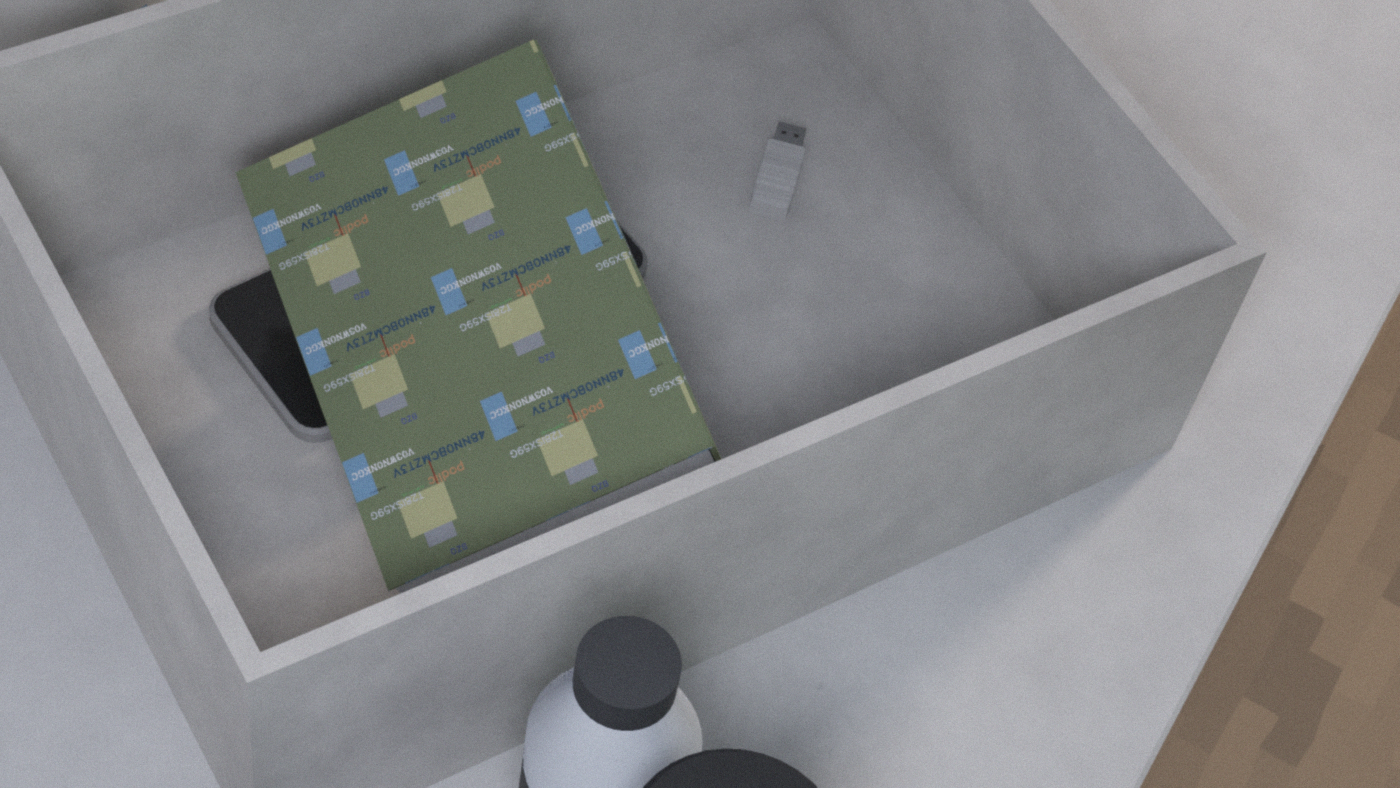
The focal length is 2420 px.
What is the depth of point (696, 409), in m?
0.801
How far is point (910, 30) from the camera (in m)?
0.978
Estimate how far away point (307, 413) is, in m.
0.882
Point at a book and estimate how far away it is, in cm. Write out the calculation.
Position in the image: (472, 319)
Edges: (314, 387), (628, 249)
Apparent size = √((628 - 314)² + (387 - 249)²) = 343 px
Real size ≈ 11.7 cm
Distance = focal length × real size / apparent size = 2420 × 11.7 / 343 = 82.5 cm
